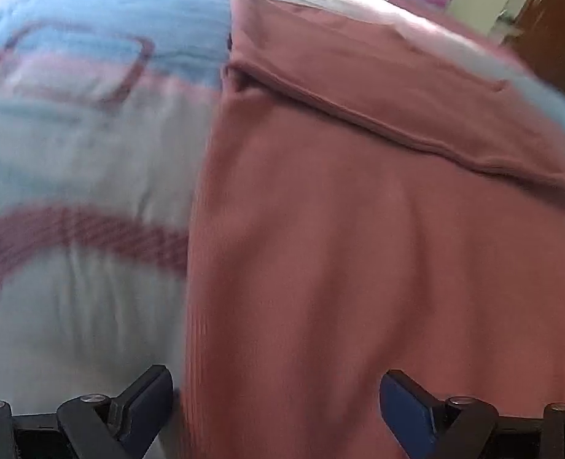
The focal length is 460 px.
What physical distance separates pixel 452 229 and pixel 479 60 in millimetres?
453

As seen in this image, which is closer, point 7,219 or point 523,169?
point 7,219

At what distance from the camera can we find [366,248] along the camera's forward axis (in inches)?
8.09

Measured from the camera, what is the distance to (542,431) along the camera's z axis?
76mm

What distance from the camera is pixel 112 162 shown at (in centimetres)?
19.4

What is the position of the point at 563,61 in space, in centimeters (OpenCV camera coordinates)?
(212.7, -132.9, 287.0)

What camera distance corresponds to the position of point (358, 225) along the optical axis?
0.706ft

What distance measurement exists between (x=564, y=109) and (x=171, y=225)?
0.644 meters

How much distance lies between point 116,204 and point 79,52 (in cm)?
13.7

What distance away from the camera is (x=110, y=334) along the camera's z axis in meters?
0.142

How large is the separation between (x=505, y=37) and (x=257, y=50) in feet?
10.193

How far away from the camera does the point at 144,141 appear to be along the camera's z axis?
0.212 metres

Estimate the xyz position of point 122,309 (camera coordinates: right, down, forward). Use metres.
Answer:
(-0.054, 0.027, 0.148)

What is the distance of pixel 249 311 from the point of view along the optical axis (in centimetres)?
16.4

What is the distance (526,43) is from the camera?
2.804 meters

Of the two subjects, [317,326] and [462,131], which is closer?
[317,326]

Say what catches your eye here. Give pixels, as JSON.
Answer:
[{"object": "pink sweater", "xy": [400, 235]}]

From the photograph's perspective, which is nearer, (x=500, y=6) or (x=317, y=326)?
(x=317, y=326)
